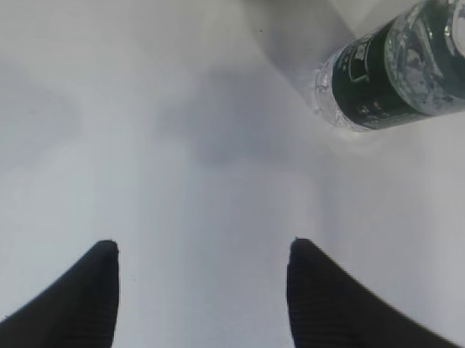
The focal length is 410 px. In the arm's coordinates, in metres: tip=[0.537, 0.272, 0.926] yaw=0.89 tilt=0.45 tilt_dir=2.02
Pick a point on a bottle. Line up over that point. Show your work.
Bottle: at (399, 75)
Where the gripper would land: (156, 219)
Offset right in the image ≈ 0.104 m
Offset up in the image ≈ 0.075 m
Image right, in the arm's axes = (cos(yaw), sin(yaw)) = (cos(0.89), sin(0.89)) = (0.629, 0.777)
Image up, in the arm's axes = (-sin(yaw), cos(yaw)) = (-0.777, 0.629)
Move = offset right * image right + offset up * image up = 0.104 * (0.629, 0.777) + 0.075 * (-0.777, 0.629) = (0.007, 0.128) m
New position = tip + move = (0.537, 0.272) + (0.007, 0.128) = (0.544, 0.400) m
Length of the move = sqrt(0.007^2 + 0.128^2) = 0.128 m
Lined up already (within 0.02 m)? 0.128 >= 0.02, so no
